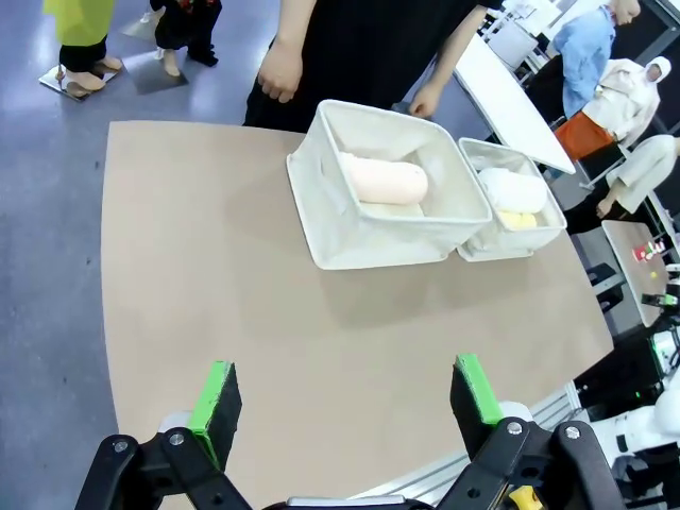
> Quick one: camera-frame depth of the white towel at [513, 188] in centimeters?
73.1
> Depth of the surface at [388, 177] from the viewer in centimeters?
63.0
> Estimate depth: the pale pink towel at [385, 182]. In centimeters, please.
62.9
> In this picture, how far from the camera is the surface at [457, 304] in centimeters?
65.5
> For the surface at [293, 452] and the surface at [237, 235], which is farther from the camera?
surface at [237, 235]
